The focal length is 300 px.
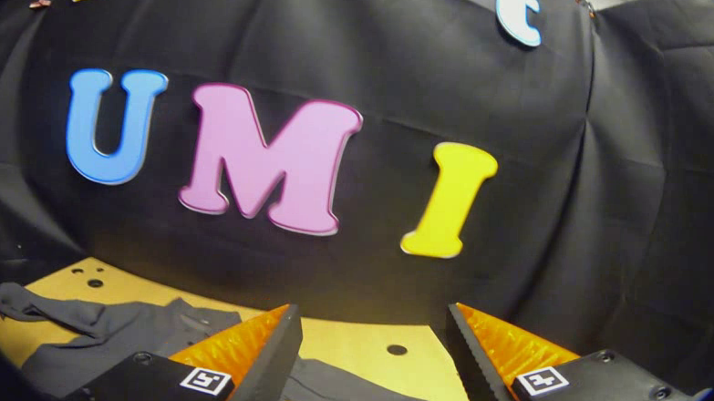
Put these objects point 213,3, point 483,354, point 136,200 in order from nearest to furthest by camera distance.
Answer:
1. point 483,354
2. point 213,3
3. point 136,200

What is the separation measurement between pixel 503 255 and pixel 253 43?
2.975 feet

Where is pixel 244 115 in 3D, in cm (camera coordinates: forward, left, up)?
(56.5, 24.0, 20.1)

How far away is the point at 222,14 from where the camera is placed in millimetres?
494

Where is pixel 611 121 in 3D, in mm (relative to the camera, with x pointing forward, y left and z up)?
(610, -776, 260)

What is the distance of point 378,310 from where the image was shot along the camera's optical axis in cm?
77.0

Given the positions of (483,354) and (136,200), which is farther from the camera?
(136,200)

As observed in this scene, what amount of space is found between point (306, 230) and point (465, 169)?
1.320ft

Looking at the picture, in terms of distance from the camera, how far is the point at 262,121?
1.893 feet

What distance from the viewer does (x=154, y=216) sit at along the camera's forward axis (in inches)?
23.63

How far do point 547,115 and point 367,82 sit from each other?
51.6 centimetres

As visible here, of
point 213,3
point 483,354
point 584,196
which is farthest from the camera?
point 584,196

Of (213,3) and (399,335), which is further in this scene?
(399,335)

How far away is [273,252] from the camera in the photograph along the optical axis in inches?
26.40

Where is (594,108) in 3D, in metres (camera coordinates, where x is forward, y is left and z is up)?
(0.672, -0.765, 0.325)

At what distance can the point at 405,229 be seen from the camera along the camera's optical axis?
694mm

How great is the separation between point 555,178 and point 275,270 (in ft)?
2.702

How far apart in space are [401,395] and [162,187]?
0.739m

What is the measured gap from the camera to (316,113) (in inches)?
22.71

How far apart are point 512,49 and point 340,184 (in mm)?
612

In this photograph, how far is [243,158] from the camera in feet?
1.923

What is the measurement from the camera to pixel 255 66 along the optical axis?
0.553m

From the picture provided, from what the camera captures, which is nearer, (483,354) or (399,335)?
(483,354)
